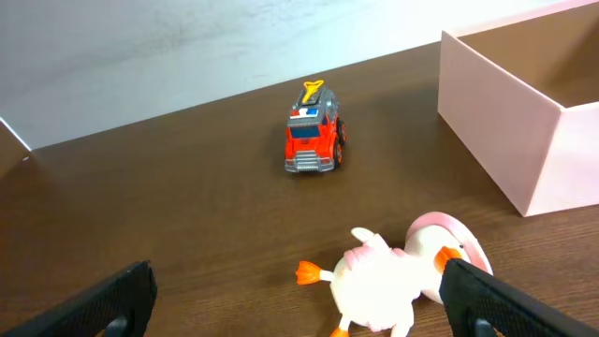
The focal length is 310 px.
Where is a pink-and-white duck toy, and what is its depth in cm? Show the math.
Position in the image: (381, 276)
Endpoints: (338, 308), (465, 227)
Apparent size = sqrt((465 - 338)**2 + (308 - 227)**2) = 151 px
Real size ~ 10.1 cm
Distance = focal length * real size / apparent size = 310 * 10.1 / 151 = 20.7 cm
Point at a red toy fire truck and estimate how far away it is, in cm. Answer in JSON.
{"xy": [316, 137], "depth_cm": 32.6}
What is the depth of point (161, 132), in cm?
55.1
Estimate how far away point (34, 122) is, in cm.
60.7
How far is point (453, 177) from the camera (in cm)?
30.1
